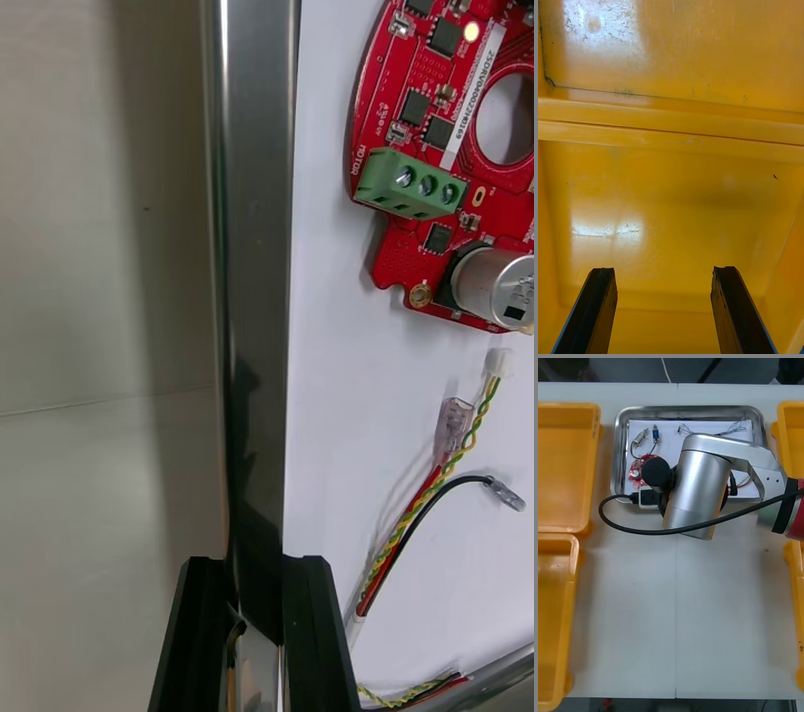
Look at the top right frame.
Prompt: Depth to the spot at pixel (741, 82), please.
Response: 8.3 inches.

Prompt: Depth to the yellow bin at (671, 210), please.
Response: 10.3 inches.

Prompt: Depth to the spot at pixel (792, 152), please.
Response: 6.7 inches.

